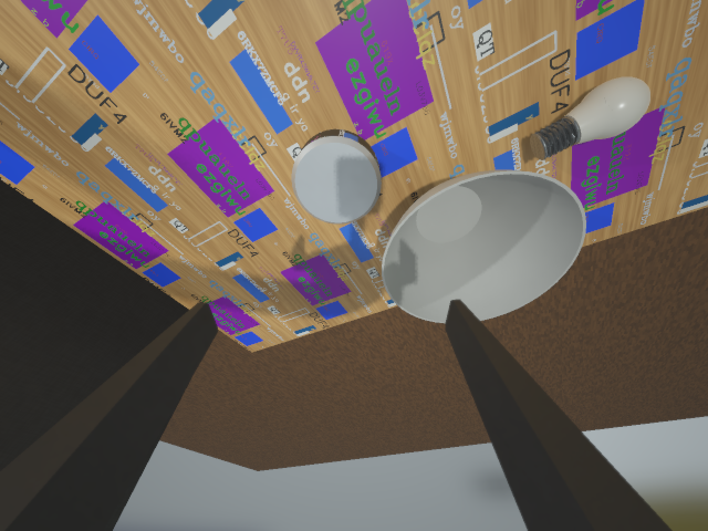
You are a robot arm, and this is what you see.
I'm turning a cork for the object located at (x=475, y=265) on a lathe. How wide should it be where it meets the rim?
16.2 centimeters
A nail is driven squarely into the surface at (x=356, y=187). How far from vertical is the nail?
0°
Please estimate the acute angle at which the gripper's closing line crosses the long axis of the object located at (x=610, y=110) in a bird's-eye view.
32°
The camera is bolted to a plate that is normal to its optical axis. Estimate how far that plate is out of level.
40°
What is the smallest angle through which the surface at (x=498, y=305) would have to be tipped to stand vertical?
17°
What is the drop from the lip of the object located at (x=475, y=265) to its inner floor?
8.8 centimeters
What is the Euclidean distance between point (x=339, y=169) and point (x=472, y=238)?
18.1 centimeters
